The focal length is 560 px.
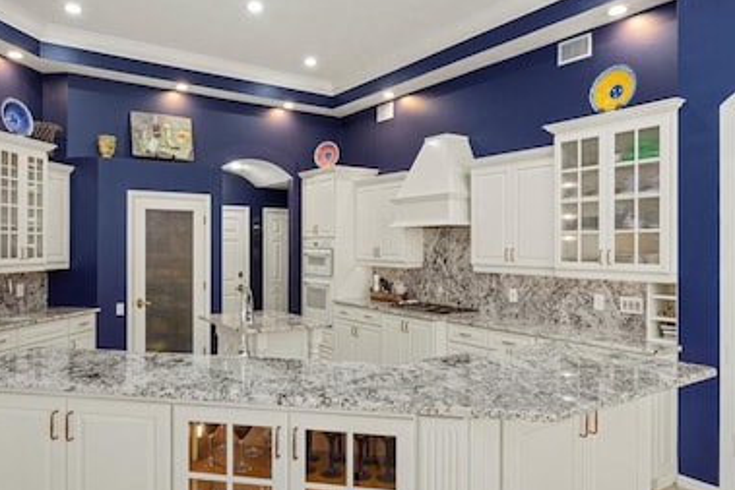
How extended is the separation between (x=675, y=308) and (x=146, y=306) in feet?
16.1

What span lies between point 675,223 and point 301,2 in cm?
328

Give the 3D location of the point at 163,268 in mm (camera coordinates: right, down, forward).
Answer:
(-2260, 257, 6064)

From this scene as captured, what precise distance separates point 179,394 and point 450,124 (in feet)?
15.3

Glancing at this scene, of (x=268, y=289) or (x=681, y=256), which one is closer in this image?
(x=681, y=256)

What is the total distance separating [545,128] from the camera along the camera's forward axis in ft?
14.7

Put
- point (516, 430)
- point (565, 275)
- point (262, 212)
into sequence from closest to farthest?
point (516, 430) → point (565, 275) → point (262, 212)

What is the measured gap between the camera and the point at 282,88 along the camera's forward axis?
6.74 m

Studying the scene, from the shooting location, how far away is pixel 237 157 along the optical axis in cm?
673

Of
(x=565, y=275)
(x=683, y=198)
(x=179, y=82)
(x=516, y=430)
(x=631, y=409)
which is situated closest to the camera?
(x=516, y=430)

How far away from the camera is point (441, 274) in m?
5.88

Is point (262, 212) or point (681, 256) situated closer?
point (681, 256)

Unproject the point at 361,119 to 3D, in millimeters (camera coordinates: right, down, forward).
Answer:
(-94, -1594, 7136)

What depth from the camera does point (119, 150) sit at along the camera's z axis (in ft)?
19.3

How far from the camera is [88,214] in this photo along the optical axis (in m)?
5.56

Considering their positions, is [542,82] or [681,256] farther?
[542,82]

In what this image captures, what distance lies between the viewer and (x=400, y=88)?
6172 mm

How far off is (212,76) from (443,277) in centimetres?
335

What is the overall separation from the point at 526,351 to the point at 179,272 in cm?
456

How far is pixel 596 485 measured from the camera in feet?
6.86

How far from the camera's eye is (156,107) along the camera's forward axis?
6.10m

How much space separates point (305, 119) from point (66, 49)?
292cm

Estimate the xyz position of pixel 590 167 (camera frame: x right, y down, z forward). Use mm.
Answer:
(1588, -557, 4160)
